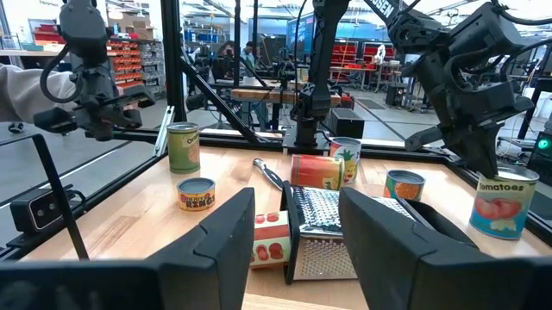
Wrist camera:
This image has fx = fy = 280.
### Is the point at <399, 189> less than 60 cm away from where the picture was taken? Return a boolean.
True

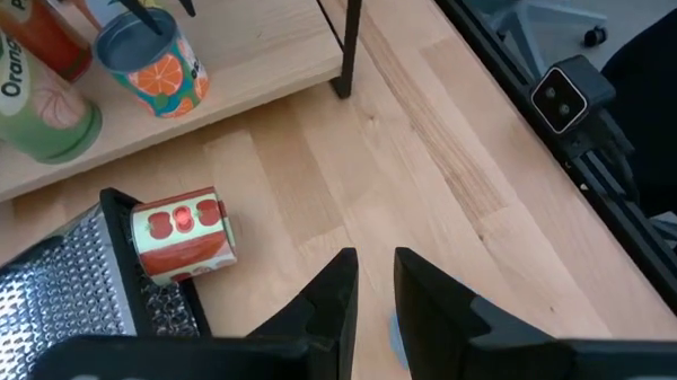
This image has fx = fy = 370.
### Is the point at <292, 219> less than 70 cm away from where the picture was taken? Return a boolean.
True

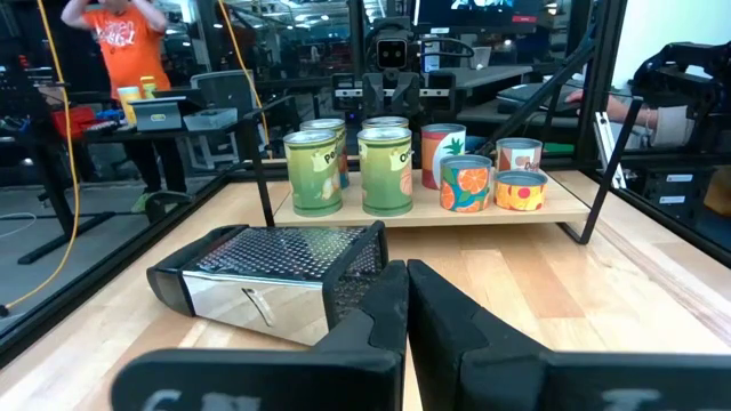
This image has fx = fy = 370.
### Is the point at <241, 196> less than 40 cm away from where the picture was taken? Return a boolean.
False

